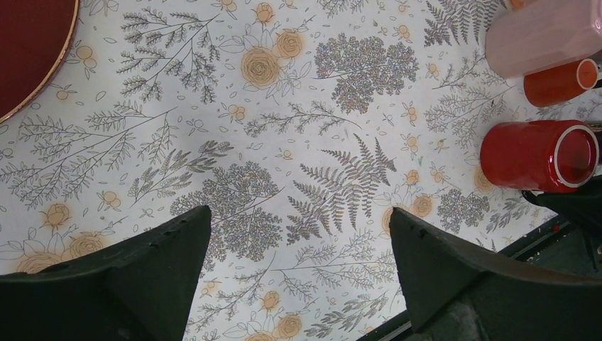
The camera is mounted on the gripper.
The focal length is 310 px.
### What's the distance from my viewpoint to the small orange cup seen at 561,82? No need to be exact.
Looks like 38 centimetres.

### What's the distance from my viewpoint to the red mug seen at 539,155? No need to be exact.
Looks like 33 centimetres.

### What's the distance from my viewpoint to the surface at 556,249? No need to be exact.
Looks like 46 centimetres.

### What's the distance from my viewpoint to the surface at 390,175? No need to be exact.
Looks like 37 centimetres.

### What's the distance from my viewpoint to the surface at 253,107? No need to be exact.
Looks like 32 centimetres.

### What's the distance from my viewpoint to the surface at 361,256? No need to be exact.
Looks like 36 centimetres.

